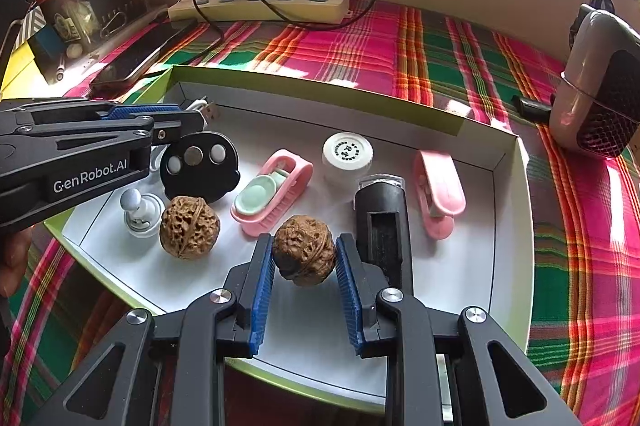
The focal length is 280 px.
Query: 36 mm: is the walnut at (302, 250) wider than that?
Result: No.
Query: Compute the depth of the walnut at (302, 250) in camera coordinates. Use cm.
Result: 10
